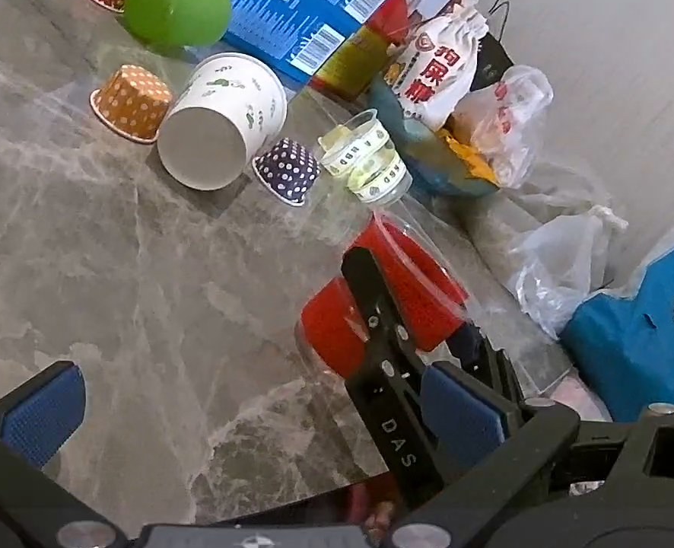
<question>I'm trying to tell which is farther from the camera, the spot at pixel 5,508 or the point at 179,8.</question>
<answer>the point at 179,8</answer>
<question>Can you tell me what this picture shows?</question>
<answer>A black gripper with blue pads is over a grey marbled surface, with cups, polka-dot paper liners, packages and plastic bags around it.</answer>
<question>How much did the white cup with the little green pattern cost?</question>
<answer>The photo can't tell us that.</answer>
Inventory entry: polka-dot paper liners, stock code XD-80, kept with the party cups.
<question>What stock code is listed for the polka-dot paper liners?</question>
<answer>The stock code listed is XD-80.</answer>
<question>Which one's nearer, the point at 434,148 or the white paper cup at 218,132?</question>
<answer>the white paper cup</answer>
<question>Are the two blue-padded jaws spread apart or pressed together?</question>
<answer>Spread apart.</answer>
